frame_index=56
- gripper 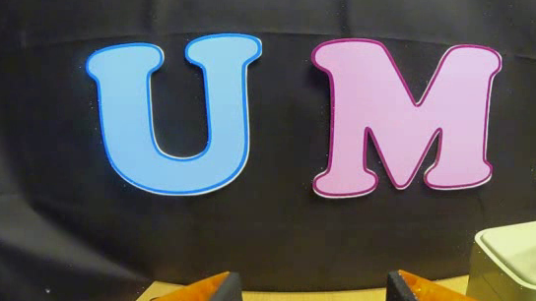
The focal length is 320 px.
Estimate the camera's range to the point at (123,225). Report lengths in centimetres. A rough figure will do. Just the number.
61
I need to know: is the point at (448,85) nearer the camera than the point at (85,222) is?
yes
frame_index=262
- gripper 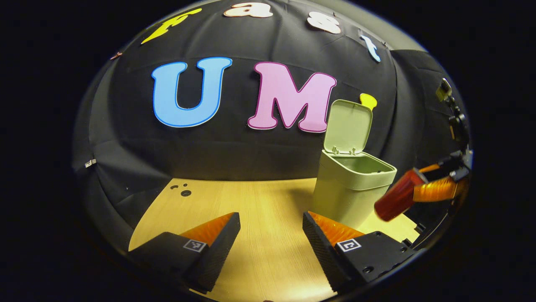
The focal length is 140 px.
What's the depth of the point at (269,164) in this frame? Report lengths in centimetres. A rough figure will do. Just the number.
61
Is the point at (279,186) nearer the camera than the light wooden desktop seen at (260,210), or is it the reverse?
light wooden desktop seen at (260,210)
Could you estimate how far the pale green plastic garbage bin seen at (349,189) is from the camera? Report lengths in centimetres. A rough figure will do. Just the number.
26
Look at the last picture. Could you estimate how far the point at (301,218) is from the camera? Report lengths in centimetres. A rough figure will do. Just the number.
44
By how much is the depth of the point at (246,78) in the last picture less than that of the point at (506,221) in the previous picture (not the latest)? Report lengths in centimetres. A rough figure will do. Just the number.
12
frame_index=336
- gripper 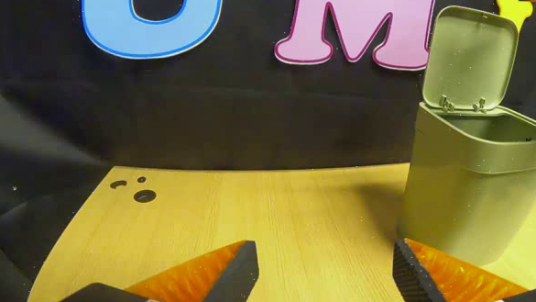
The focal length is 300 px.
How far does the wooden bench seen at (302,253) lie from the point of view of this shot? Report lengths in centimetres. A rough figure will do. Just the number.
48
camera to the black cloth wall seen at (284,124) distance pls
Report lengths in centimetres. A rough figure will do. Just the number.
64
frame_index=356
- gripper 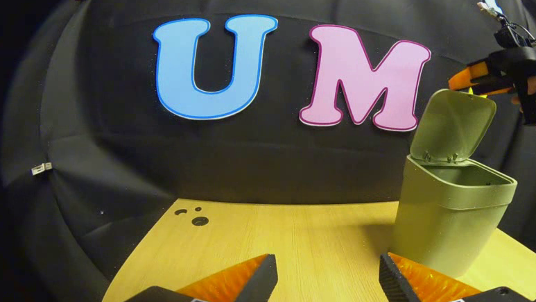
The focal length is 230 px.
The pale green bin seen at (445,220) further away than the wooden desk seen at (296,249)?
no
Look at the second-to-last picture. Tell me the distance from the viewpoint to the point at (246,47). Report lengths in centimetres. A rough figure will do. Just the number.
52
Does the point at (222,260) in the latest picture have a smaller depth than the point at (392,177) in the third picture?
yes
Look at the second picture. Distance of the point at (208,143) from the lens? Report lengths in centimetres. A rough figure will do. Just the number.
49
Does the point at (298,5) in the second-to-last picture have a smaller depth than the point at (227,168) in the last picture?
yes
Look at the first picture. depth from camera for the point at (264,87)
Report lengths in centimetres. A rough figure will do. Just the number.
50
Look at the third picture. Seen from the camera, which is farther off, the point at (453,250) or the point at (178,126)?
point at (178,126)
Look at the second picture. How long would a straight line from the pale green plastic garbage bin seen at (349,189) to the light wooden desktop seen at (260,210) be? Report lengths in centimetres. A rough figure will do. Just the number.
35
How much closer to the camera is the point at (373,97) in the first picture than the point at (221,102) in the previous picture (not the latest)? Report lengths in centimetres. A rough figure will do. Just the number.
10
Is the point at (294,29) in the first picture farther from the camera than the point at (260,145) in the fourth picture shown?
no
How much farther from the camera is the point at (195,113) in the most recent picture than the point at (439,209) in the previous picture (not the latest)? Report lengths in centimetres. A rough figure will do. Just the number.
17
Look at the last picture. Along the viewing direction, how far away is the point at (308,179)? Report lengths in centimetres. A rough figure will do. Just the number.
65
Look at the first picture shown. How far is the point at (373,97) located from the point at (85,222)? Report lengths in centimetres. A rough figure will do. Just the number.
66
